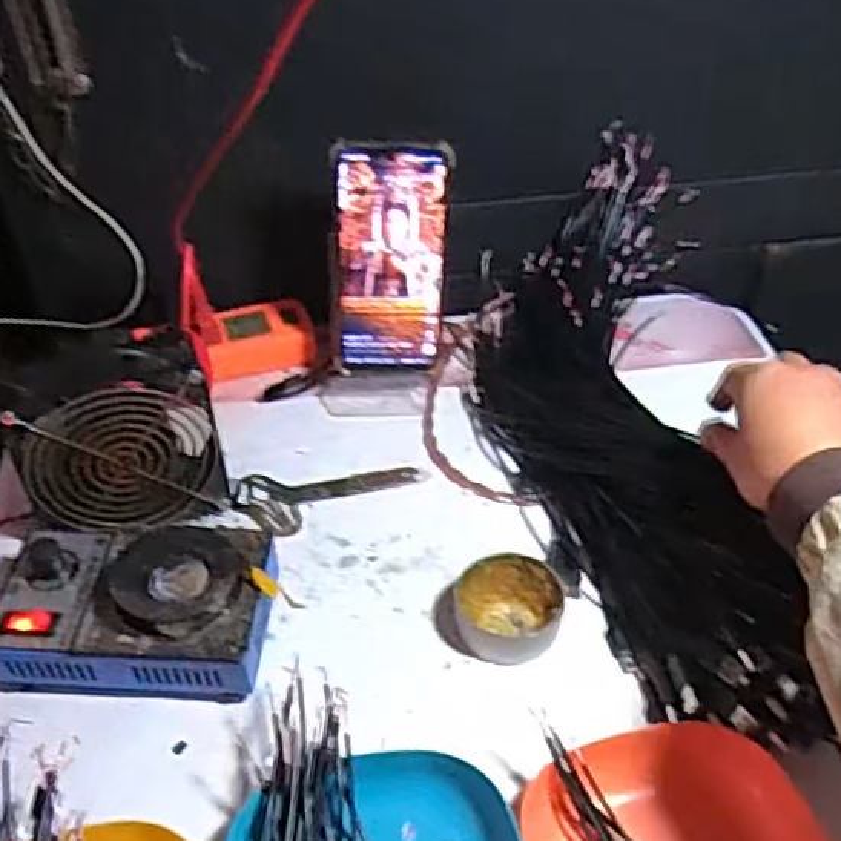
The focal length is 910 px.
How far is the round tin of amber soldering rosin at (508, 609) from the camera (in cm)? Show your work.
Edges: (450, 604), (565, 604)
Real span across the view ≈ 6.9 cm
Span in pixels = 565 - 450 = 115 px
Distance from the camera = focal length × real span / span in pixels = 910 × 6.9 / 115 = 54.6 cm
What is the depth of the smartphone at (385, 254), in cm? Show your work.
Edges: (392, 142), (392, 368)
Real span across the view ≈ 15.9 cm
Span in pixels = 368 - 142 = 226 px
Distance from the camera = focal length × real span / span in pixels = 910 × 15.9 / 226 = 64.0 cm
